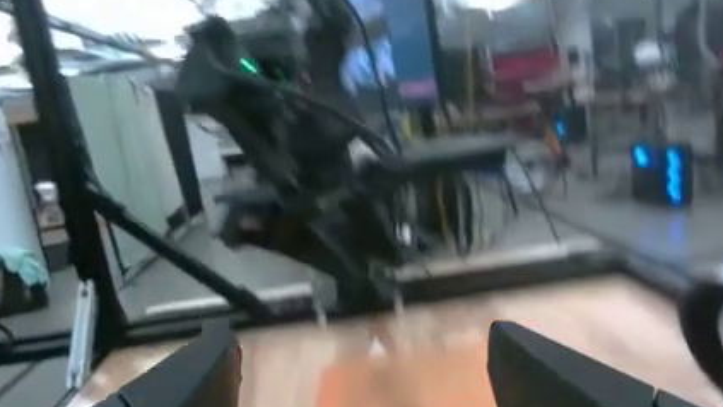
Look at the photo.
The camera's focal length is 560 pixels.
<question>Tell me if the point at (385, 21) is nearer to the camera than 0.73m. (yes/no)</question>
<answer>no</answer>
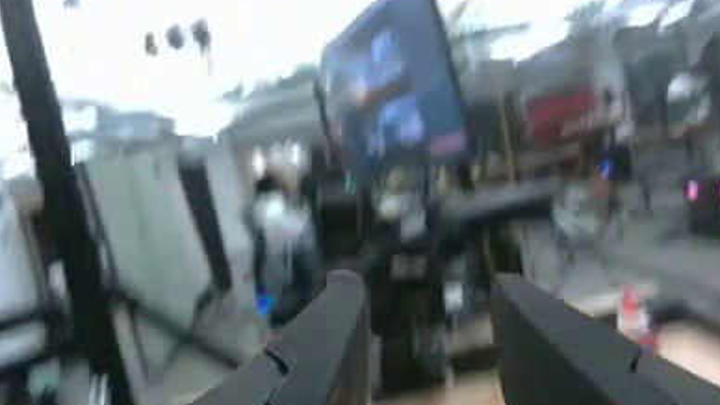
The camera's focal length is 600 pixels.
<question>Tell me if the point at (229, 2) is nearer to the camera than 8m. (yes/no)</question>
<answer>yes</answer>
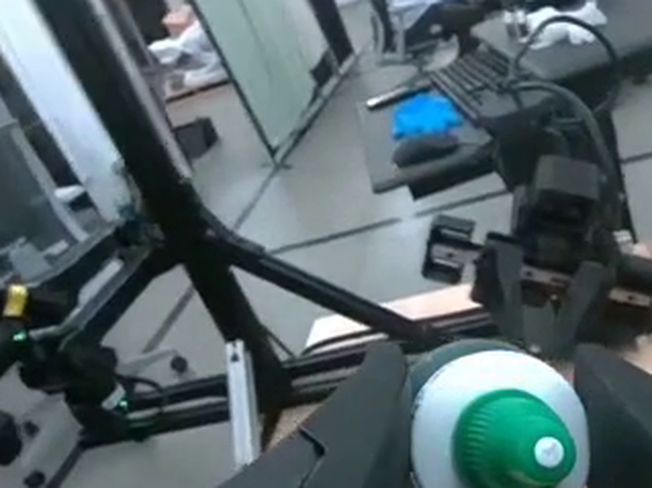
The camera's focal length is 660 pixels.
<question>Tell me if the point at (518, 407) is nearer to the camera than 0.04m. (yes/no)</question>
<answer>no</answer>
